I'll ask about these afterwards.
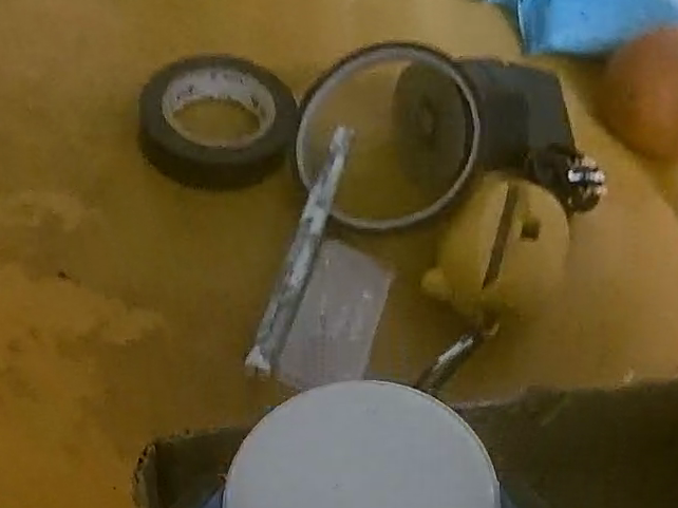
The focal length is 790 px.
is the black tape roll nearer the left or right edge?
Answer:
Left
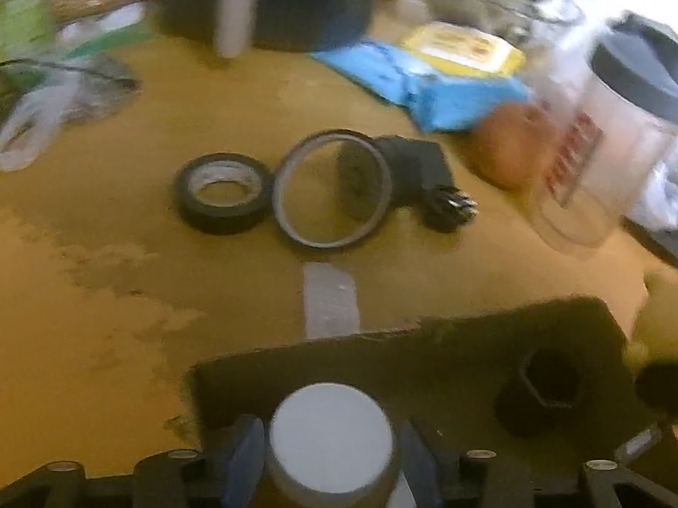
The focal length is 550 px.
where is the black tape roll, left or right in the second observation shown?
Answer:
Left
